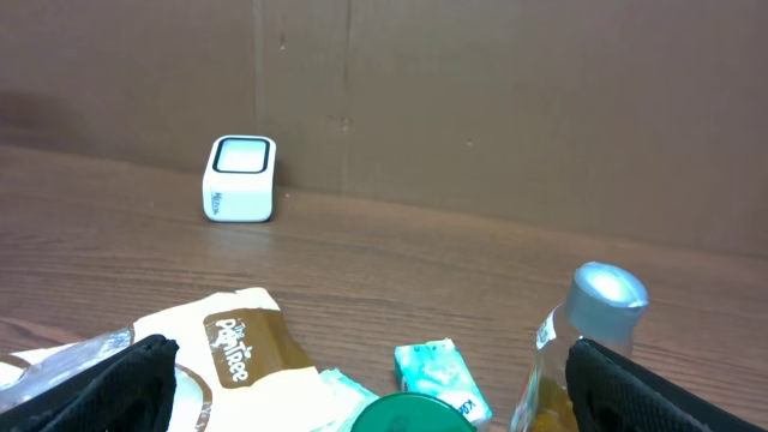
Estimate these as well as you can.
**Left or right: where is the teal packet at (430, 366) relative to the jaws? Return JSON.**
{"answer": "right"}

**Determine if the end effector, advanced 10 cm along its pointing direction, would still be short of the teal packet at (430, 366). Return JSON.**
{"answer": true}

**How far vertically does the teal packet at (430, 366) sit from the gripper's forward line, in the gripper's own frame in centimetres? Return JSON. Use signs: + is up.**
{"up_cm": -15.7}

